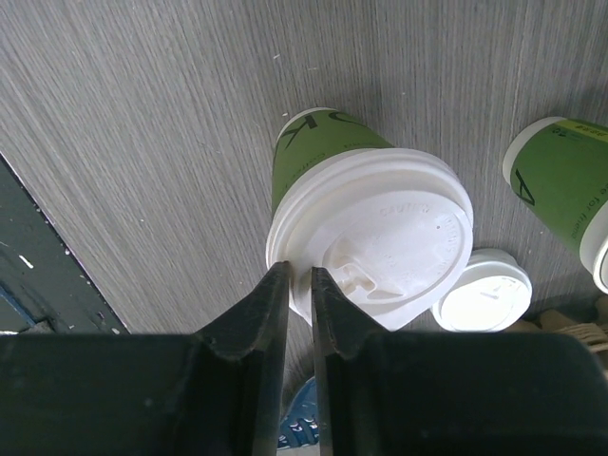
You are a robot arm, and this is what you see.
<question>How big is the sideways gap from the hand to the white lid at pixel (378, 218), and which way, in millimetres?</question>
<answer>right 30 millimetres</answer>
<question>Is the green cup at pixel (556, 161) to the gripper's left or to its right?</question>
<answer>right</answer>
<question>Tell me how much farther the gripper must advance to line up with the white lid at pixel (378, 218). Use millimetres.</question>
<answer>10 millimetres</answer>
